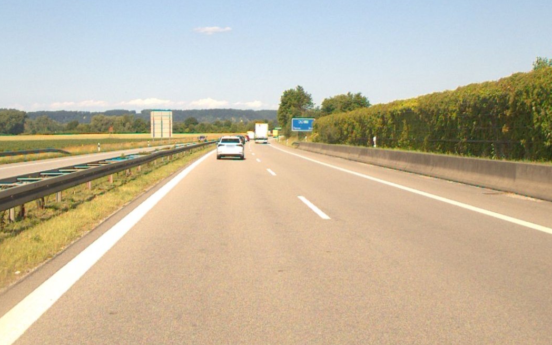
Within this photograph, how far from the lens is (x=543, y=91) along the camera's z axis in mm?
26776

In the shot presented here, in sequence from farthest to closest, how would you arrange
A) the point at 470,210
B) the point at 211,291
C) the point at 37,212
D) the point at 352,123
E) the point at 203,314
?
the point at 352,123
the point at 470,210
the point at 37,212
the point at 211,291
the point at 203,314

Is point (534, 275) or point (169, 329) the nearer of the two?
point (169, 329)

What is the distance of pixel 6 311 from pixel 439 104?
113ft

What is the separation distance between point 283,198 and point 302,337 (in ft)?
46.2

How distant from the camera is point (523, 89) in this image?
28521mm

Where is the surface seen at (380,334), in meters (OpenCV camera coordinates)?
(0.83, 1.23, 6.90)

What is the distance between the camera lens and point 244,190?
24.2 metres

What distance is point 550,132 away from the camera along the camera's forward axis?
2623 cm

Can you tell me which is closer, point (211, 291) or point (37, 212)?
point (211, 291)

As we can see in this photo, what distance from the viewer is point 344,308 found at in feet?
26.3

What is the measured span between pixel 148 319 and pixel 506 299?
3489 mm

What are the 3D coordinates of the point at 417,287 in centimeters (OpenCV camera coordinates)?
(149, 115, 906)

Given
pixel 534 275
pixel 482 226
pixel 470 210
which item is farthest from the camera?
pixel 470 210

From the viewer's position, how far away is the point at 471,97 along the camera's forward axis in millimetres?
35036

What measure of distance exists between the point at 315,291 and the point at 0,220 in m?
6.32

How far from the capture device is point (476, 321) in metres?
7.51

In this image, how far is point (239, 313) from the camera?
768 centimetres

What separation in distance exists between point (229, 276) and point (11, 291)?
238 centimetres

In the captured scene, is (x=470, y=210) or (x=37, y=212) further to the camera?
(x=470, y=210)

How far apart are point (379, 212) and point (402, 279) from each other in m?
8.30

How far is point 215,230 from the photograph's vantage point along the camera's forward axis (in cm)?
1420

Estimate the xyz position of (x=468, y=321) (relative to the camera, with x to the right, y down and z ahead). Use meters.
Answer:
(1.68, 1.23, 7.55)
